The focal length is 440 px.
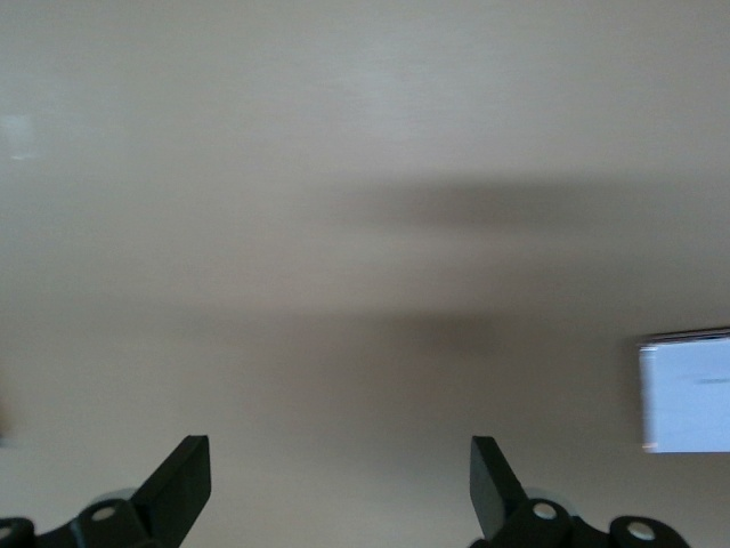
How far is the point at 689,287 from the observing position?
10.92 inches

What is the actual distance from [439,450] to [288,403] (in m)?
0.13

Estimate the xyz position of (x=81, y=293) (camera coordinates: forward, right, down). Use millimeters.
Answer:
(368, -241, 13)

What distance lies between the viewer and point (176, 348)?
0.37m

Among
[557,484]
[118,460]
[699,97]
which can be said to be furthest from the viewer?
[118,460]

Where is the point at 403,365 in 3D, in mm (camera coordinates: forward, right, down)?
(332, 26, 65)

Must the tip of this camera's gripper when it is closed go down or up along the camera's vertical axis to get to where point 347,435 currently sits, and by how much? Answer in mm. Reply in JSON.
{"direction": "down", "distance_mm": 66}

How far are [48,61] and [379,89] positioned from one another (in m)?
0.24

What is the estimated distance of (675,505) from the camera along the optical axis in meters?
0.33

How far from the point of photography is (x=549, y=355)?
30.9 cm

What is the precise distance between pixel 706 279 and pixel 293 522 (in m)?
0.38

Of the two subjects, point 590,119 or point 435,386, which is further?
point 435,386

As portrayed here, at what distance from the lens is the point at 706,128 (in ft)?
0.82

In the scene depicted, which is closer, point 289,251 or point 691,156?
point 691,156

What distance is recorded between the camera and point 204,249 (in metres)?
0.33

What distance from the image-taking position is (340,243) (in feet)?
1.02

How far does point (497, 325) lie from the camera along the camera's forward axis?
30.9cm

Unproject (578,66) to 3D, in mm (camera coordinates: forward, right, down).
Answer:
(253, 121, -122)

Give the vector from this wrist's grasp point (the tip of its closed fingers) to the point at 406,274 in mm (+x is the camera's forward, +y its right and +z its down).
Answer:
(146, 37, -65)

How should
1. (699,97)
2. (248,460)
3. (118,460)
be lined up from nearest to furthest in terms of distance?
(699,97)
(248,460)
(118,460)

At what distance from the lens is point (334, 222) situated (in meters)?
0.31

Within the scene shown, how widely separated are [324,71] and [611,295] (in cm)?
23.6

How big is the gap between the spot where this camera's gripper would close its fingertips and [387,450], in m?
0.21

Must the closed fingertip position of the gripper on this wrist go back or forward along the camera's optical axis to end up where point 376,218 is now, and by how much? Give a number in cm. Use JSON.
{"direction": "forward", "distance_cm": 13.8}

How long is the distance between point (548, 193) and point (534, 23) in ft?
0.32

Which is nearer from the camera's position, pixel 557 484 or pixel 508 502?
pixel 508 502

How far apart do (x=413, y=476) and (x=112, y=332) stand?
28.1 centimetres
